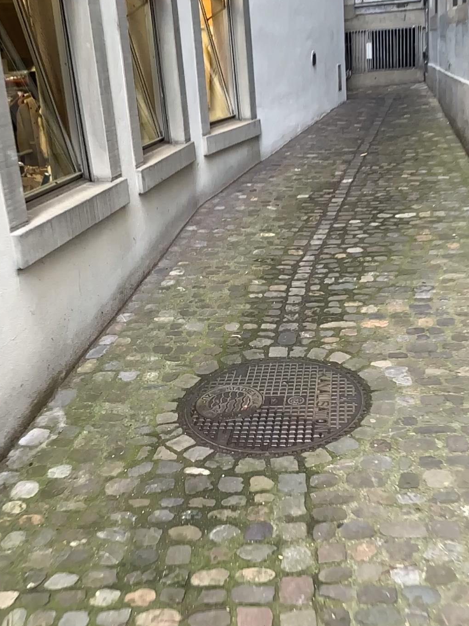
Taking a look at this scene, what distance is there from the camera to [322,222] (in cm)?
485

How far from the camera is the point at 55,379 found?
3.16 m

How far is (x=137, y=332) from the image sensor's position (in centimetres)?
358

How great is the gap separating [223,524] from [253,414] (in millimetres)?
629

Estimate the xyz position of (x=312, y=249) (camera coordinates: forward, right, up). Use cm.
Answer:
(439, 47, 38)

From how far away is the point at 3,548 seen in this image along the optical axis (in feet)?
7.46

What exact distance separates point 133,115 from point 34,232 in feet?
4.39

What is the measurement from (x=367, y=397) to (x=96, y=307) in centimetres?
146

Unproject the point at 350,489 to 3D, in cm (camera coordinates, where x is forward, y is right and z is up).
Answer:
(233, 36, -55)

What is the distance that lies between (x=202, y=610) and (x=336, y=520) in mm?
480

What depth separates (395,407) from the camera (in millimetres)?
2743

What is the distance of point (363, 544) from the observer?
6.88 ft

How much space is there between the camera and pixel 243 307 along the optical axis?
3.73 meters

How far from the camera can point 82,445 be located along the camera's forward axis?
8.98 feet

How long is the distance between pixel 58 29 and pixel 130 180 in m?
0.83

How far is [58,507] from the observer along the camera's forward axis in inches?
95.2

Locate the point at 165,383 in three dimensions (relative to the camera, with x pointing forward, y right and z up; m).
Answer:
(3.10, -0.29, -0.29)

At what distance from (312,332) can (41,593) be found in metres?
1.74
